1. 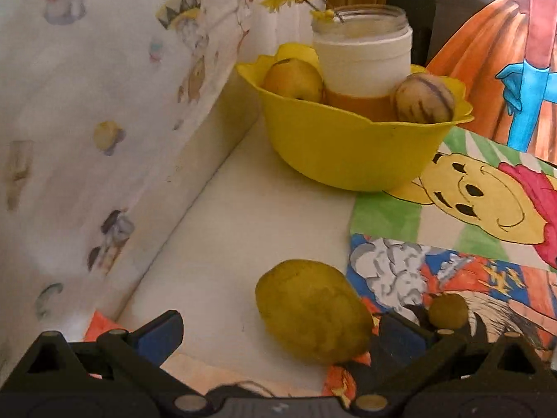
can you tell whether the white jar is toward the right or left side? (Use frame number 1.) Right
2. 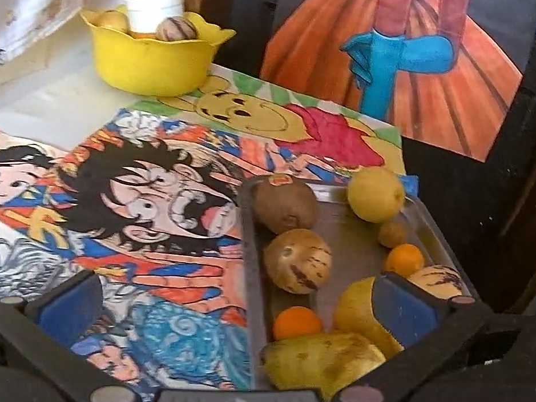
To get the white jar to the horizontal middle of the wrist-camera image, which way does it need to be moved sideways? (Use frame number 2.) Right
